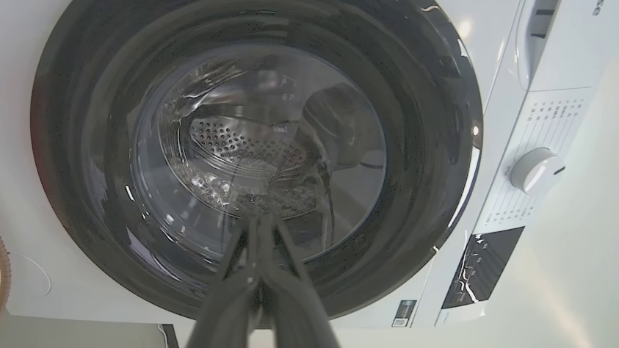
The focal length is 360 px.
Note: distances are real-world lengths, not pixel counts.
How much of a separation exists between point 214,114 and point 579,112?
463 mm

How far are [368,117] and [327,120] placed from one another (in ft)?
0.168

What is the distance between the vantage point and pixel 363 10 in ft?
1.232

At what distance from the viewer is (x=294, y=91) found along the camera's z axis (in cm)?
44.8

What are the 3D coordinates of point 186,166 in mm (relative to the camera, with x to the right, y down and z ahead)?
(-170, -11, 489)

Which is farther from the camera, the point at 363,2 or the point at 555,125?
the point at 555,125

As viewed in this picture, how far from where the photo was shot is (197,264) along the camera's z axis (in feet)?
1.697

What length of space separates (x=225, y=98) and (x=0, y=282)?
0.400 m

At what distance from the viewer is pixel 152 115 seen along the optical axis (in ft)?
1.409

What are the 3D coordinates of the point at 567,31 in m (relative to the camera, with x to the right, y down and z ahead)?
(0.291, -0.160, 0.450)

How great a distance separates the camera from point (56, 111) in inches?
14.96

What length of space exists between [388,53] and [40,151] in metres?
0.409

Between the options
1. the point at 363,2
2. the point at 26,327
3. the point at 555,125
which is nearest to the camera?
the point at 363,2

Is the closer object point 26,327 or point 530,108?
point 530,108

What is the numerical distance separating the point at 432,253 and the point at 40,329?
2.791 ft

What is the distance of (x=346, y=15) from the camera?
37.7 cm

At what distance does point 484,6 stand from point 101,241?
0.542 meters

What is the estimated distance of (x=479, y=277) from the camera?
2.025 ft

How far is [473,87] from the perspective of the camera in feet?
1.432

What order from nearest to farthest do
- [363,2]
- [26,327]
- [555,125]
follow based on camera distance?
1. [363,2]
2. [555,125]
3. [26,327]

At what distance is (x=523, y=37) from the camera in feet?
1.459

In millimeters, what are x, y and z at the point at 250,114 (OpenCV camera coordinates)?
(-76, -76, 465)

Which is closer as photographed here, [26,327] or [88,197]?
[88,197]
